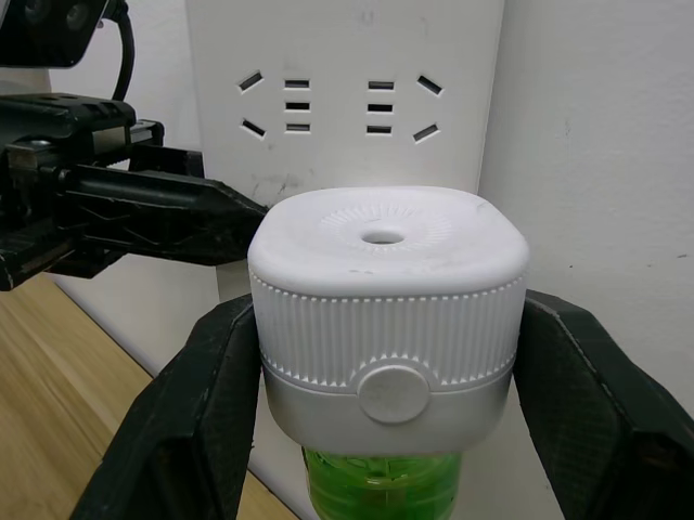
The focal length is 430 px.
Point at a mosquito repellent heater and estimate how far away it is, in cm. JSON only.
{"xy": [389, 298], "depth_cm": 7.0}
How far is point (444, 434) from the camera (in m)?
0.078
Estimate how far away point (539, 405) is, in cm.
7.9
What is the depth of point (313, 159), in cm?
11.8
